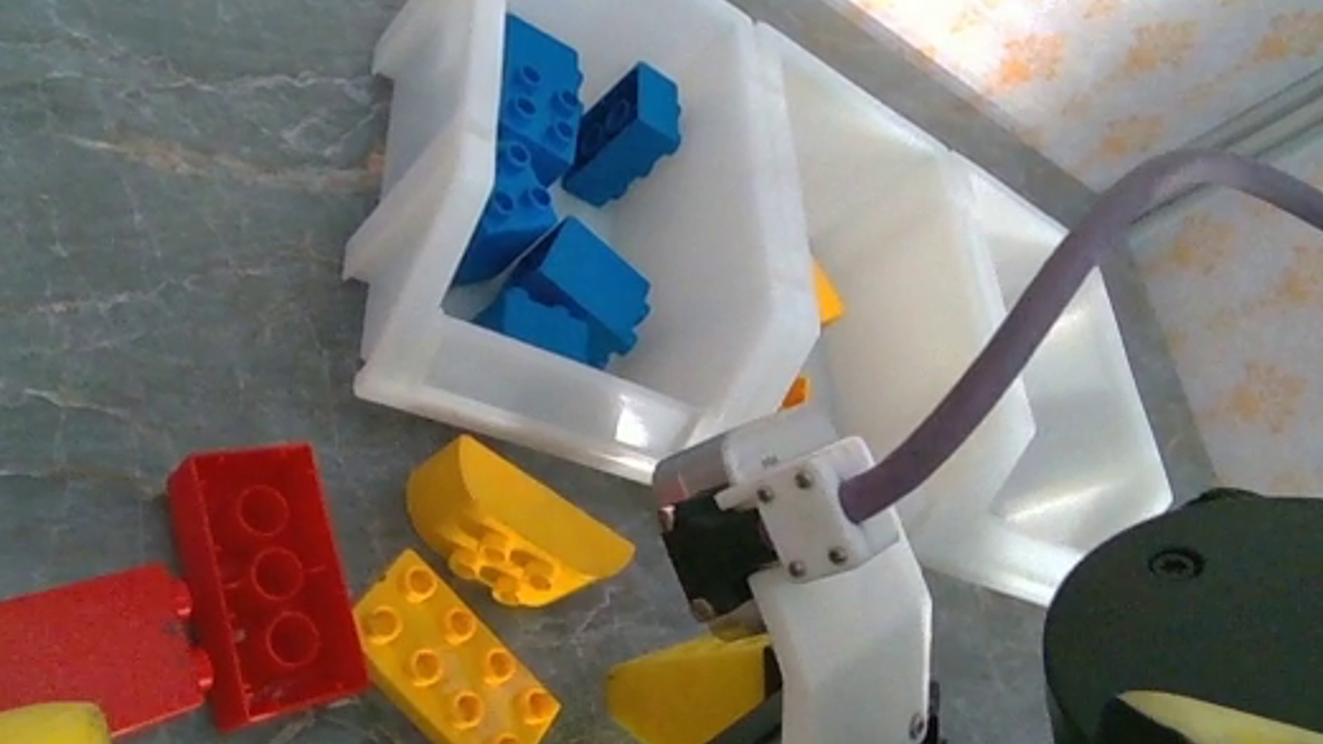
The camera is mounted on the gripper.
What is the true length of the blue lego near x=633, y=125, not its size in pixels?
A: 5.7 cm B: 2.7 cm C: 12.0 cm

A: 5.7 cm

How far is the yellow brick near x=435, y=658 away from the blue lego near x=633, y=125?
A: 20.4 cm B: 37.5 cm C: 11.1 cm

A: 20.4 cm

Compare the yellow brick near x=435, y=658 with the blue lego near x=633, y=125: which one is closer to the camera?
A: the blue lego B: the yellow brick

B: the yellow brick

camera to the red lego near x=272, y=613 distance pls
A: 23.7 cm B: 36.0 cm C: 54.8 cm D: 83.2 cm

A: 23.7 cm

